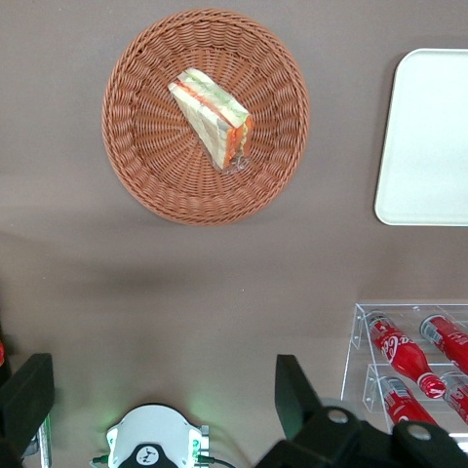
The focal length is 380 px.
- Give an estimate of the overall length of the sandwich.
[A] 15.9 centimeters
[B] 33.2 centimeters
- A
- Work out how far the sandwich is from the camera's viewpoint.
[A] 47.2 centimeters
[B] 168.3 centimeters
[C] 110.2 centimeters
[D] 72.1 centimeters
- A
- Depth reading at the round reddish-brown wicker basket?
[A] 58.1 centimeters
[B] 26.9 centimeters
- A
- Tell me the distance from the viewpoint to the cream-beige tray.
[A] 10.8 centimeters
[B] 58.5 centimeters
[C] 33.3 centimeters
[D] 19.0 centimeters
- B
